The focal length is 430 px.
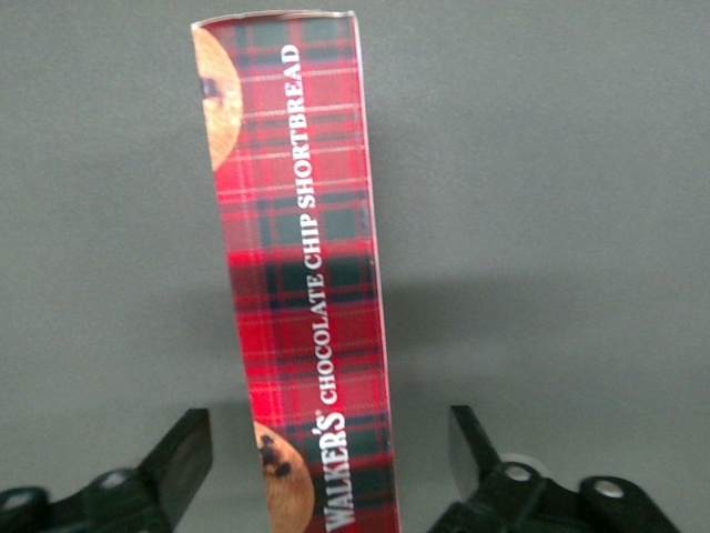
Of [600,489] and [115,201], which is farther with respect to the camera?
[115,201]

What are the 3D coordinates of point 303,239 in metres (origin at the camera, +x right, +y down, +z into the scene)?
(-0.015, -0.009, 0.116)

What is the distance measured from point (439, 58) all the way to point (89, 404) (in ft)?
0.76

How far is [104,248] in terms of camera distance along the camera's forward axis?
197 mm

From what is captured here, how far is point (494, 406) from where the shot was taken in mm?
214

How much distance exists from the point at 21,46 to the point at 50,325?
123mm

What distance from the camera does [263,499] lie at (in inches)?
8.53

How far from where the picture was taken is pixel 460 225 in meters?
0.20

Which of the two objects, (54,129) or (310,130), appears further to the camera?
(54,129)

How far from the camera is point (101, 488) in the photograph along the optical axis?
102 mm

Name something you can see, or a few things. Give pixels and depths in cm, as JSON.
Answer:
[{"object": "red cookie box", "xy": [305, 278], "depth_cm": 11.8}]

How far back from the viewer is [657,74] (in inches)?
7.54

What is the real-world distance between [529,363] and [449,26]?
0.526ft

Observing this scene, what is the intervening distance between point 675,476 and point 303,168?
249 mm

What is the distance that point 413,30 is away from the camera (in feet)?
0.61

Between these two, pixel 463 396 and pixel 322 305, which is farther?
pixel 463 396

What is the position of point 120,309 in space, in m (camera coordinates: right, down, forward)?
(-0.112, 0.017, 0.201)

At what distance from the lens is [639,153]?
0.20m
